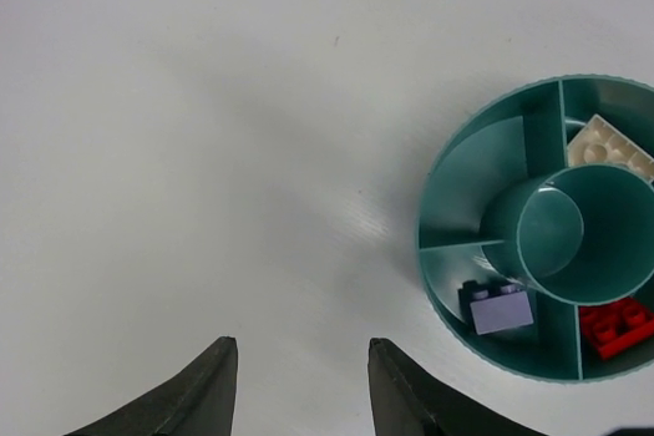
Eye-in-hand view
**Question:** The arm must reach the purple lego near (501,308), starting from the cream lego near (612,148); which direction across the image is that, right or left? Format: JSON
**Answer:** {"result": "left"}

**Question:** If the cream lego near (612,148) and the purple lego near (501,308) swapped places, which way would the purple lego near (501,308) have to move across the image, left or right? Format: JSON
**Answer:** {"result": "right"}

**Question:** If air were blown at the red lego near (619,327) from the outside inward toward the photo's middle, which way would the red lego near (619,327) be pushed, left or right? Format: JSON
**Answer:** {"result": "left"}

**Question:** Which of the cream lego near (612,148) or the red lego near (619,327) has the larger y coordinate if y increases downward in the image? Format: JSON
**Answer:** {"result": "the red lego"}

